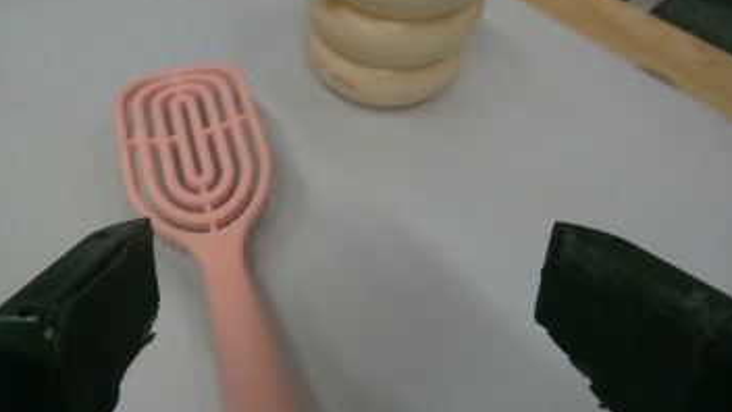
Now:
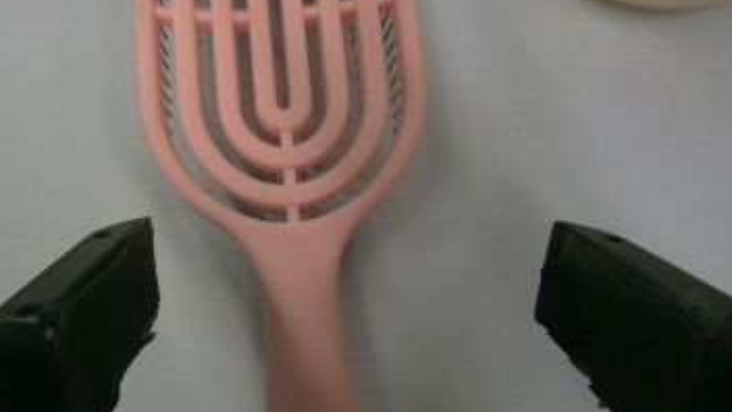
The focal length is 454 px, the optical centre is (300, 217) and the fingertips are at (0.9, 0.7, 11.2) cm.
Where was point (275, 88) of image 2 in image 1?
[194, 166]
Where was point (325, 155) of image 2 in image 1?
[224, 194]
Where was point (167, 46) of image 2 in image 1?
[135, 157]
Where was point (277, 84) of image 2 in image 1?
[195, 164]
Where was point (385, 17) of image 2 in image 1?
[244, 127]
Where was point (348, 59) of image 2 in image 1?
[229, 149]
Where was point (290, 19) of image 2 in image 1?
[197, 136]
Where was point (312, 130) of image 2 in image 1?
[216, 183]
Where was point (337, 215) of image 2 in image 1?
[237, 224]
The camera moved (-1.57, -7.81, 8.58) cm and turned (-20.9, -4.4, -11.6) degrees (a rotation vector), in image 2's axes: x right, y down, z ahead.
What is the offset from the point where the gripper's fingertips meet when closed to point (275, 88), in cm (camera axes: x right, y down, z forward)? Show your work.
In image 1: (194, 166)
Lens distortion: small
Without the rotation = (194, 166) rotated by (20.9, 4.4, 11.6) degrees = (251, -34)
Parallax in y = -34 - 88 = -122 px
Pixels from centre = -34 - 217 = -251 px
Depth = (focal length * move down - pixels from centre * move ahead) / parallax = (454 * (-7.81) - (-251) * 8.58) / (-122) = (-3545.74 - (-2153.58)) / (-122) = -1392.16 / (-122) = 11.4 cm
Right of the camera = (x - centre x) * depth / focal length = (275 - 300) * 11.4 / 454 = -0.6 cm
Down from the camera = (y - centre y) * depth / focal length = (88 - 217) * 11.4 / 454 = -3.2 cm
From the fingertips = (right, down, depth) - fingertips = (-0.6, -3.2, 11.4) - (0.9, 0.7, 11.2) = (-1.5, -3.9, 0.2) cm
Between the fingers? no
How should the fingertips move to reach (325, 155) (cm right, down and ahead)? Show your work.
In image 1: (224, 194)
Lens distortion: small
Without the rotation = (224, 194) rotated by (20.9, 4.4, 11.6) degrees = (279, 6)
Parallax in y = 6 - 155 = -149 px
Pixels from centre = 6 - 217 = -211 px
Depth = (focal length * move down - pixels from centre * move ahead) / parallax = (454 * (-7.81) - (-211) * 8.58) / (-149) = (-3545.74 - (-1810.38)) / (-149) = -1735.36 / (-149) = 11.6 cm
Right of the camera = (x - centre x) * depth / focal length = (325 - 300) * 11.6 / 454 = 0.6 cm
Down from the camera = (y - centre y) * depth / focal length = (155 - 217) * 11.6 / 454 = -1.6 cm
From the fingertips = (right, down, depth) - fingertips = (0.6, -1.6, 11.6) - (0.9, 0.7, 11.2) = (-0.3, -2.3, 0.4) cm
Between the fingers? no
